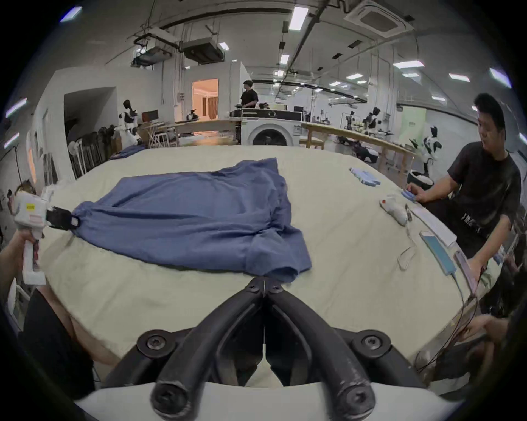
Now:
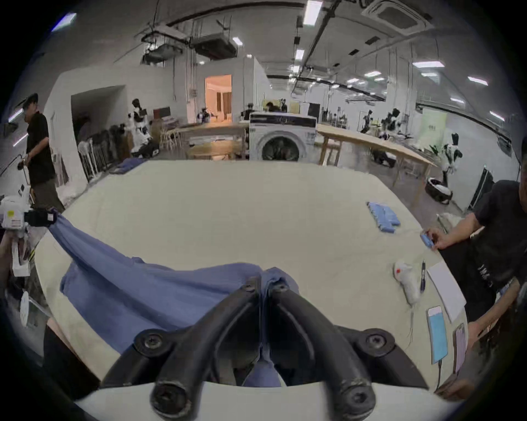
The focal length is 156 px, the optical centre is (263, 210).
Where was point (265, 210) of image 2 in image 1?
hidden
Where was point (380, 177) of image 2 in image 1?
hidden
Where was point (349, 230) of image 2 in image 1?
[337, 181]
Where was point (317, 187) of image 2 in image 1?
[307, 159]
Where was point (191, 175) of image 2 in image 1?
[194, 153]
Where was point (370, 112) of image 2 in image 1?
[352, 113]
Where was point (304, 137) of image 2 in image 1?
[291, 130]
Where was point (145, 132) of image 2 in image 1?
[135, 133]
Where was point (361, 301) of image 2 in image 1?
[359, 216]
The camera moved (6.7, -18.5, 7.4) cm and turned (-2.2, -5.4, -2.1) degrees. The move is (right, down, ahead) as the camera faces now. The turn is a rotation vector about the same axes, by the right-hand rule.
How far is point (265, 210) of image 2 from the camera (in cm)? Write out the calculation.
In image 1: hidden, so can't triangulate
Depth by eye ≈ 51.1 cm
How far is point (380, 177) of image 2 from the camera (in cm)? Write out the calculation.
In image 1: hidden, so can't triangulate
Depth by eye ≈ 246.7 cm
